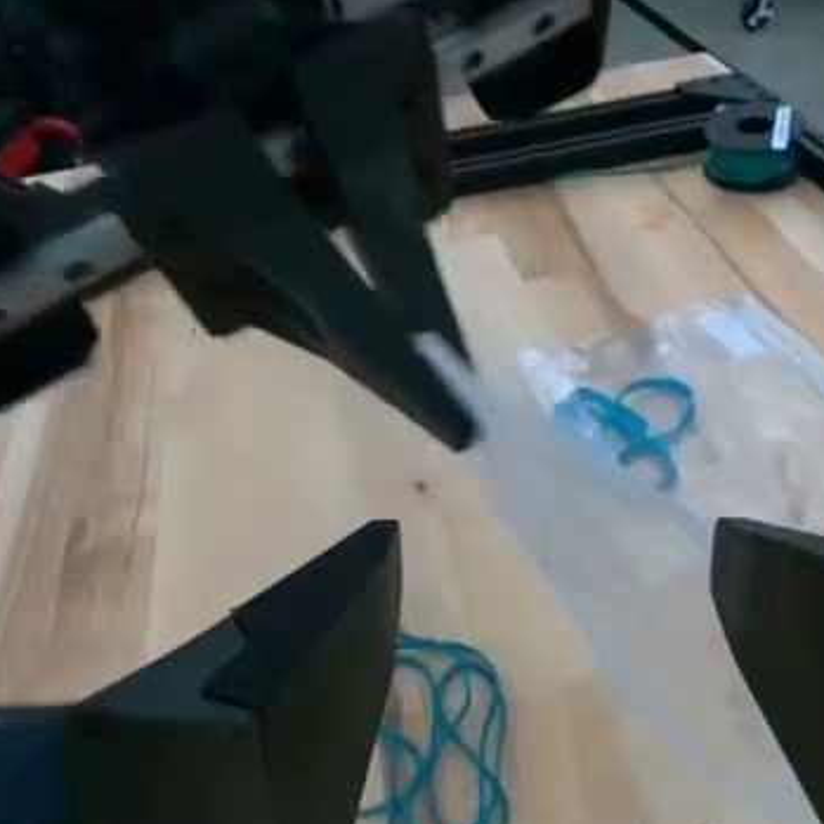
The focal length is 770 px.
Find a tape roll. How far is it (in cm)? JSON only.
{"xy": [754, 128], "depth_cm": 54.3}
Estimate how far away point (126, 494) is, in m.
0.383
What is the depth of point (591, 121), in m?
0.597
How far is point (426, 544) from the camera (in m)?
0.345
